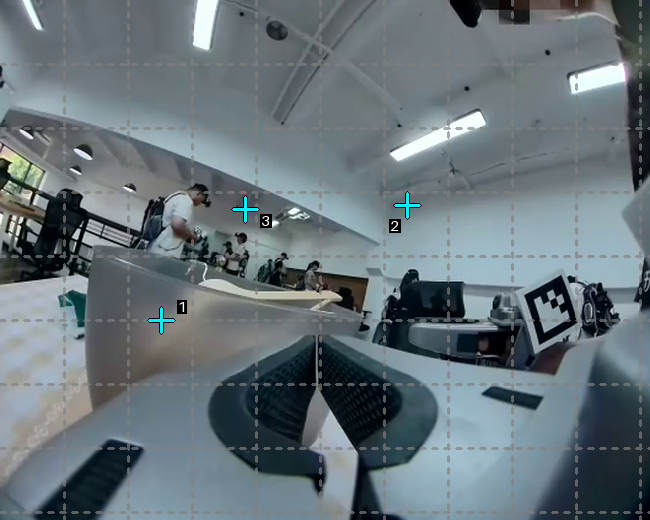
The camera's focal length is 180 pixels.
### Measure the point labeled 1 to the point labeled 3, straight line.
6.32 m

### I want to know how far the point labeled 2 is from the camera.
3.95 m

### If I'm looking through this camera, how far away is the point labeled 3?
5.68 m

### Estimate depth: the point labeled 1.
0.13 m

